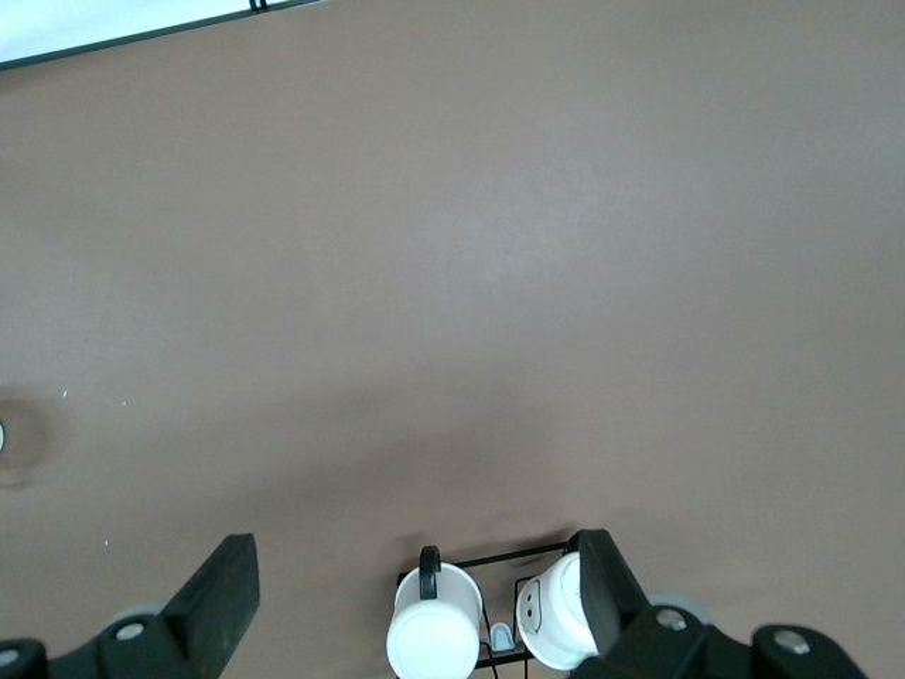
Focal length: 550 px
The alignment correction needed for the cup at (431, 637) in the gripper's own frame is 0.9 cm to the left and 25.1 cm down.
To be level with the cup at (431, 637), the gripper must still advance 31.2 cm.
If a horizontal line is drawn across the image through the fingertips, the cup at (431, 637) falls below it.
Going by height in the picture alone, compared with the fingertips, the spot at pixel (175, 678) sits lower.
